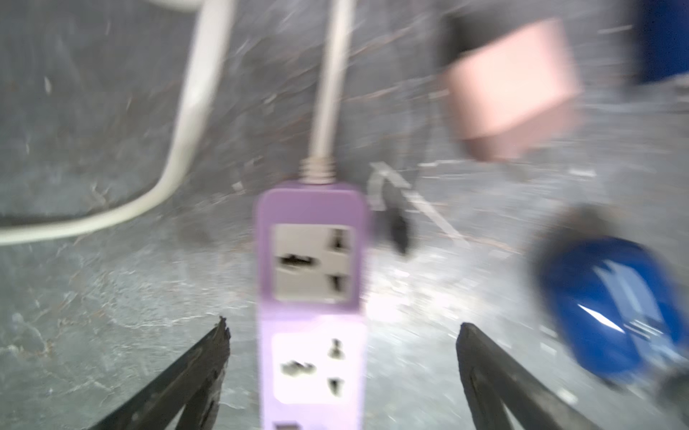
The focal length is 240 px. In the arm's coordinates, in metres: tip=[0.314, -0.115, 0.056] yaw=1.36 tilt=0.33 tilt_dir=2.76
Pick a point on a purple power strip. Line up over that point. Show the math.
Purple power strip: pixel (310, 260)
Going straight down, the gripper lands at: (340, 311)
Error right in the picture: about -0.014 m
Error up in the picture: about 0.025 m
Picture right, in the arm's axes = (cos(yaw), sin(yaw)) = (cos(1.36), sin(1.36)) = (0.209, 0.978)
Picture up, in the arm's axes = (-sin(yaw), cos(yaw)) = (-0.978, 0.209)
Move = error right * picture right + error up * picture up = -0.014 * (0.209, 0.978) + 0.025 * (-0.978, 0.209) = (-0.027, -0.008) m
Target = tip + move = (0.314, -0.115) + (-0.027, -0.008) = (0.287, -0.123) m
Length of the move = sqrt((-0.027)^2 + (-0.008)^2) = 0.028 m
Lined up before the move (within 0.02 m)? 0.028 >= 0.02, so no
